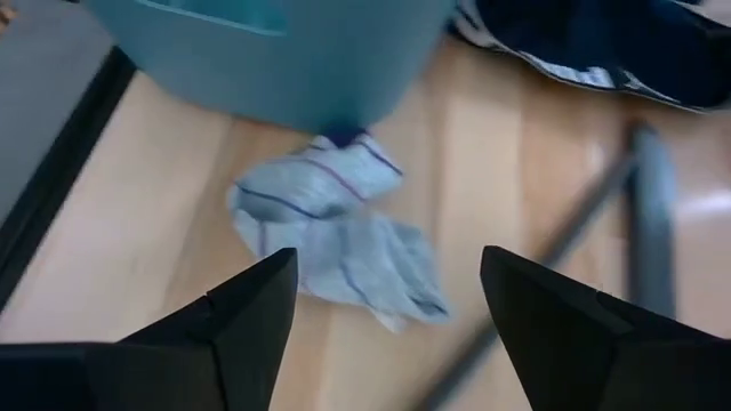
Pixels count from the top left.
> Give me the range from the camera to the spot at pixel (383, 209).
19.5 centimetres
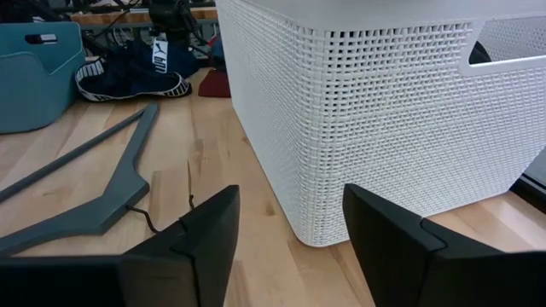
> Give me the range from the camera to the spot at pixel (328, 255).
25.2 centimetres
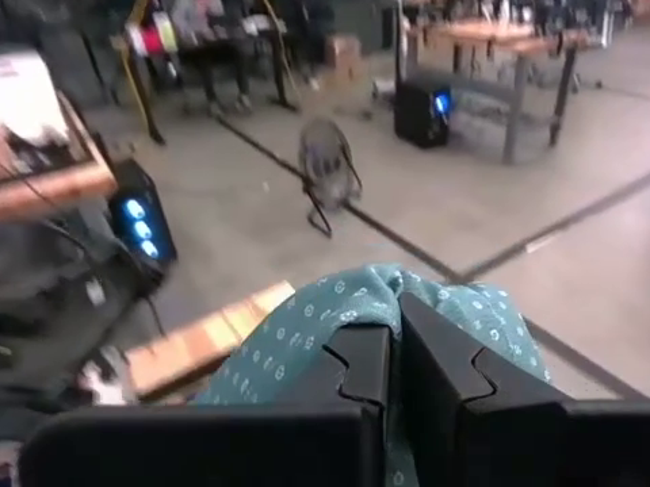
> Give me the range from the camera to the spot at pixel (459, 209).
284.5 centimetres
